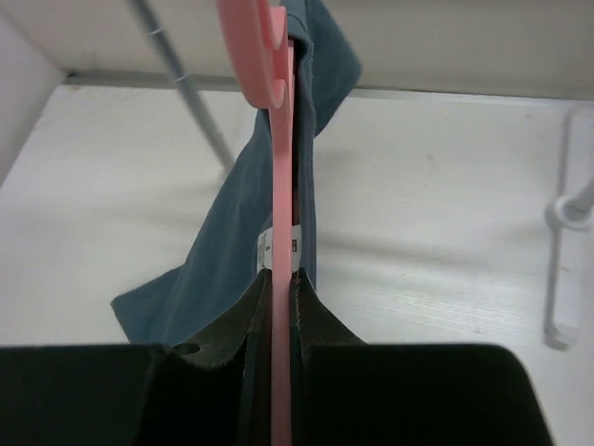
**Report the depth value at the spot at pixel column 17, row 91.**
About 79.9 centimetres from the camera.

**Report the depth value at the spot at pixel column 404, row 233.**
About 58.1 centimetres from the camera.

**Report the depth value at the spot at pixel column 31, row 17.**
About 75.1 centimetres from the camera.

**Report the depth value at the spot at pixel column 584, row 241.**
About 51.5 centimetres from the camera.

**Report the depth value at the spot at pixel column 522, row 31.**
About 56.0 centimetres from the camera.

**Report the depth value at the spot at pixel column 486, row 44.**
About 59.2 centimetres from the camera.

